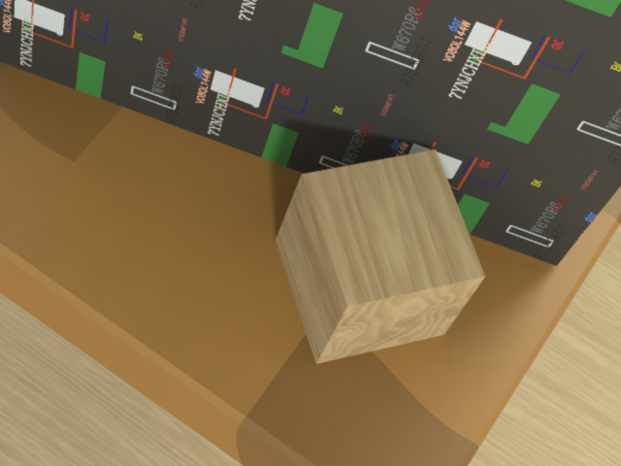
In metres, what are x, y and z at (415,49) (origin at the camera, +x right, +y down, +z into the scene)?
(0.027, -0.048, 0.380)

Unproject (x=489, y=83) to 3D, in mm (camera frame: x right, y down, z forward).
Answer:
(47, -39, 382)

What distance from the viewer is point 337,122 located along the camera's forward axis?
0.418 metres

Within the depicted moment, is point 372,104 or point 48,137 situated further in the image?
point 48,137

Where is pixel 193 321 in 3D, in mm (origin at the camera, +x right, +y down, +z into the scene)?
(-33, 25, 417)

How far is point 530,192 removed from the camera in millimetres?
419

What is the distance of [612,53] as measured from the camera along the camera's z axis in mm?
359

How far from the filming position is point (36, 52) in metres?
0.432

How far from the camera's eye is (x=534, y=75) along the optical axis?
0.374 m

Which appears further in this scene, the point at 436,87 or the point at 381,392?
the point at 381,392

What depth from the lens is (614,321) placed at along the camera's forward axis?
4.038 ft

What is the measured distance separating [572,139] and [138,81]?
128 millimetres

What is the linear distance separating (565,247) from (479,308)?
3.2 cm

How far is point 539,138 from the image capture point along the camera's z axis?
0.396 metres

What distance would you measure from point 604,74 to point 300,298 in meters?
0.111

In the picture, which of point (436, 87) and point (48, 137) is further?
point (48, 137)

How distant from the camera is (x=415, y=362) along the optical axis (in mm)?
425

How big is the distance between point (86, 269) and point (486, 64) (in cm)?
12.9

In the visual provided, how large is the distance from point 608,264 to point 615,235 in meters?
0.031

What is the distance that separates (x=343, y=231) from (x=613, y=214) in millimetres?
112

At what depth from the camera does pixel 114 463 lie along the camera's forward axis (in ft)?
3.572
